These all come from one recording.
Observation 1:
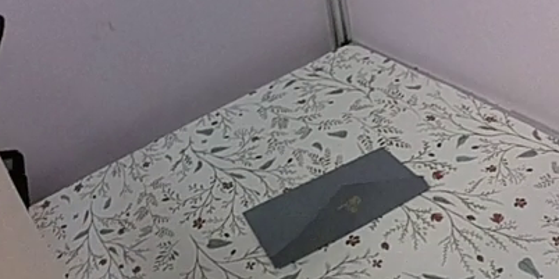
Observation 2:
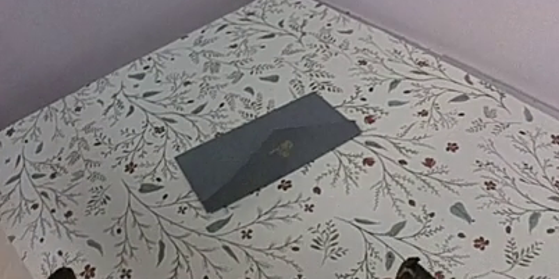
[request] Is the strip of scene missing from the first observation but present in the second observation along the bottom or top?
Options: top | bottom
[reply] bottom
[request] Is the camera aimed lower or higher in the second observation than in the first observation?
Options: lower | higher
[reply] lower
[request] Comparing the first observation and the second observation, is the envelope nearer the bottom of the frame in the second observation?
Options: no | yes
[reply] no
